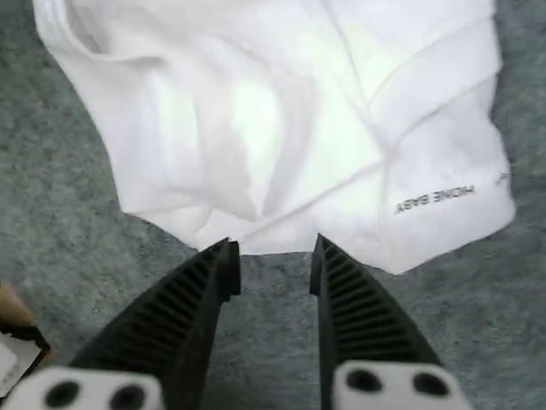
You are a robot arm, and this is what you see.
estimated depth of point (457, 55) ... 13 cm.
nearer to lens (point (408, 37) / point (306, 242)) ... Point (408, 37).
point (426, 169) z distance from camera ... 15 cm.
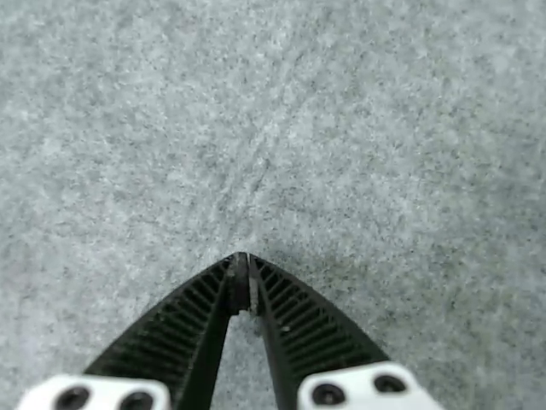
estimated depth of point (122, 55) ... 14 cm.
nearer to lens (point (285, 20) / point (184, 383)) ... Point (184, 383).
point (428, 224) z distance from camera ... 13 cm.
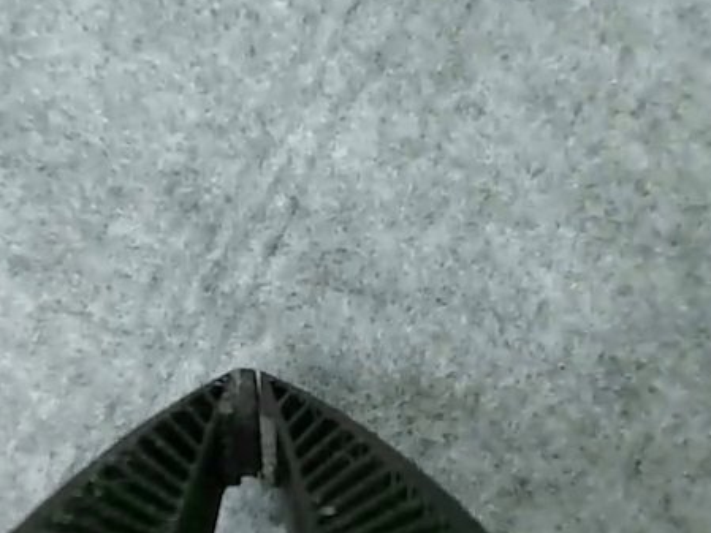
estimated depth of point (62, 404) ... 13 cm.
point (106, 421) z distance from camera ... 13 cm.
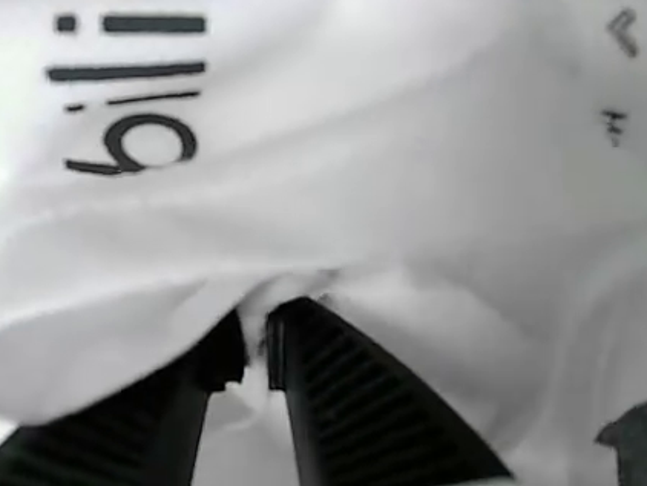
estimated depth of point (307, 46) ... 12 cm.
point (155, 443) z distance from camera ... 11 cm.
